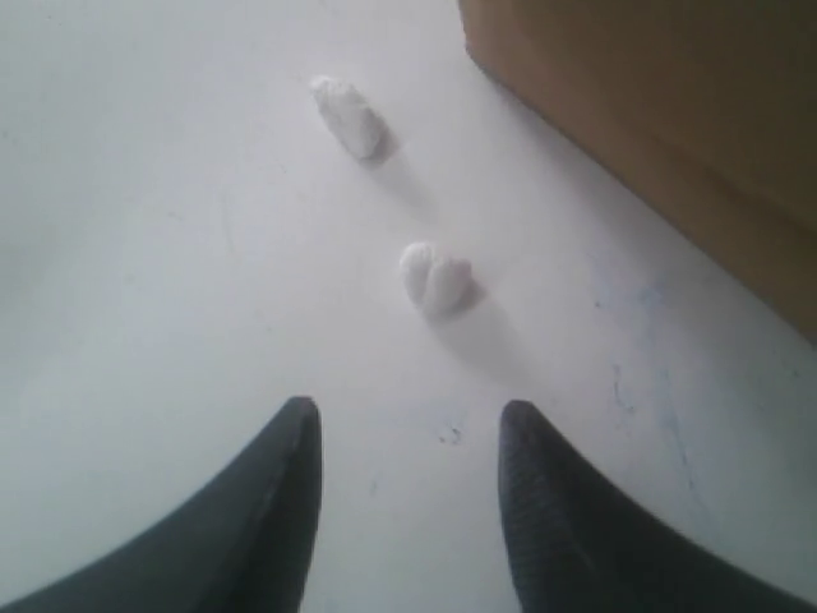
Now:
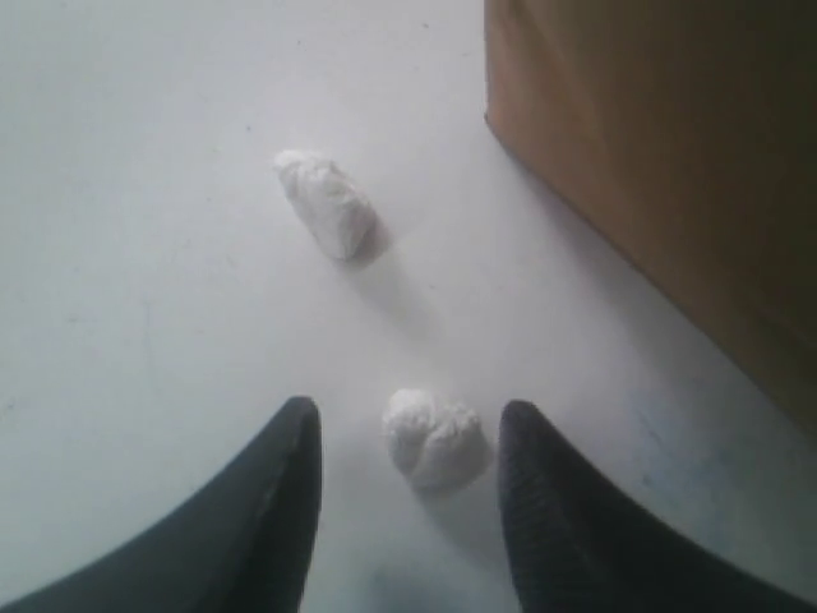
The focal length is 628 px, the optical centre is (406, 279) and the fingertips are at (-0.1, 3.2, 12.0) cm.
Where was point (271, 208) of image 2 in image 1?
[308, 122]
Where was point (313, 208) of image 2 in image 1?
[340, 117]
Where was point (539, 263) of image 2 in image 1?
[511, 154]
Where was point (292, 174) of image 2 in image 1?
[324, 92]
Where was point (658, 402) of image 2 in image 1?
[607, 250]
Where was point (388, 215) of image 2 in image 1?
[396, 125]
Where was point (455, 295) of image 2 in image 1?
[449, 179]
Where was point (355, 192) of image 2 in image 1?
[370, 105]
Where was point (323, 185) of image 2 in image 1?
[346, 97]
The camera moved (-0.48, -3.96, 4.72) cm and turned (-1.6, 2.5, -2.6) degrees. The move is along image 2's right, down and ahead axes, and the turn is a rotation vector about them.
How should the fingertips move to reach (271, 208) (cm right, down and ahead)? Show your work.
In image 1: (308, 122)
Lens distortion: small
Without the rotation = (308, 122) rotated by (1.6, -2.5, 2.6) degrees = (287, 97)
Disparity in y = 97 − 208 = -111 px
Pixels from centre = 97 − 279 = -182 px
Depth = (focal length × move down − pixels from centre × move ahead) ÷ disparity = (628 × (-3.96) − (-182) × 4.72) ÷ (-111) = (-2486.88 − (-859.04)) ÷ (-111) = -1627.84 ÷ (-111) = 14.7 cm
Right of the camera = (x − centre x) × depth ÷ focal length = (271 − 406) × 14.7 ÷ 628 = -3.2 cm
Down from the camera = (y − centre y) × depth ÷ focal length = (208 − 279) × 14.7 ÷ 628 = -1.7 cm
Offset = (right, down, depth) − fingertips = (-3.2, -1.7, 14.7) − (-0.1, 3.2, 12.0) = (-3.1, -4.9, 2.7) cm
Between the fingers? no
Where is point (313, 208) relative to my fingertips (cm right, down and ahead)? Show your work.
In image 1: (340, 117)
Lens distortion: small
Without the rotation = (340, 117) rotated by (1.6, -2.5, 2.6) degrees = (319, 94)
Disparity in y = 94 − 208 = -114 px
Pixels from centre = 94 − 279 = -185 px
Depth = (focal length × move down − pixels from centre × move ahead) ÷ disparity = (628 × (-3.96) − (-185) × 4.72) ÷ (-114) = (-2486.88 − (-873.2)) ÷ (-114) = -1613.68 ÷ (-114) = 14.2 cm
Right of the camera = (x − centre x) × depth ÷ focal length = (313 − 406) × 14.2 ÷ 628 = -2.1 cm
Down from the camera = (y − centre y) × depth ÷ focal length = (208 − 279) × 14.2 ÷ 628 = -1.6 cm
Offset = (right, down, depth) − fingertips = (-2.1, -1.6, 14.2) − (-0.1, 3.2, 12.0) = (-2.0, -4.8, 2.2) cm
Between the fingers? no
